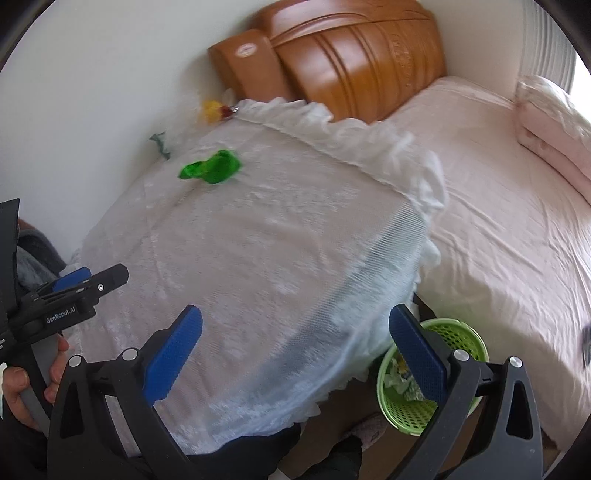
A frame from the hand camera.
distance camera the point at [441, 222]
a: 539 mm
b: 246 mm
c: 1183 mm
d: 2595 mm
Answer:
a
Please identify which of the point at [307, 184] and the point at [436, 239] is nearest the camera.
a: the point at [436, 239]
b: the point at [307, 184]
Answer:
b
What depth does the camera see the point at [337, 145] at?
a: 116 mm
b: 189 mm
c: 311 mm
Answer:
c
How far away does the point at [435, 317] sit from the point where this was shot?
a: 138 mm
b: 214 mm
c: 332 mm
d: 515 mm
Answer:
d
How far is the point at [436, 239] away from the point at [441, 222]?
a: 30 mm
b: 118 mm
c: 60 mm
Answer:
c
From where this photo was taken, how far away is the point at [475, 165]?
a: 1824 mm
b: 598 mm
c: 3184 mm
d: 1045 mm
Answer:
b
